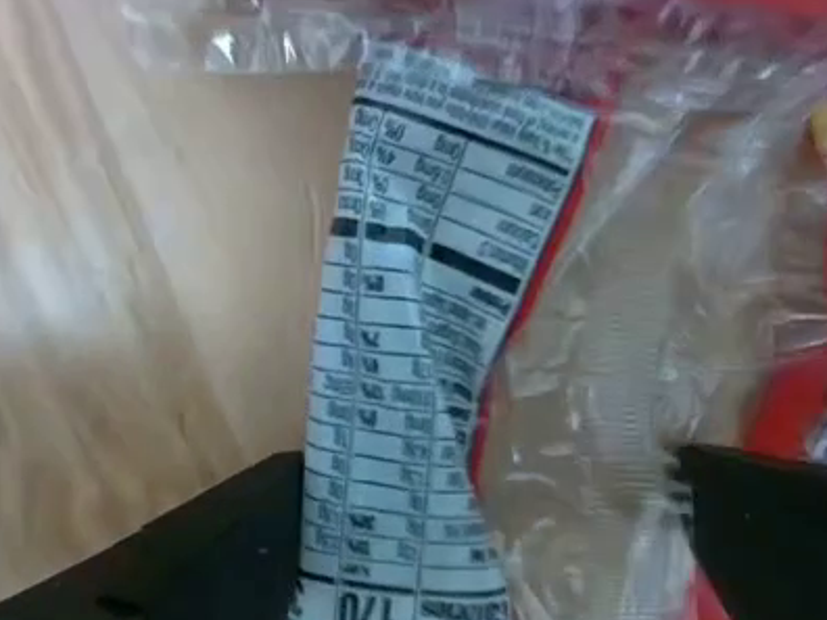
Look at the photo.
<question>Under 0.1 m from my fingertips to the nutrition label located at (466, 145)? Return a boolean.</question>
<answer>True</answer>
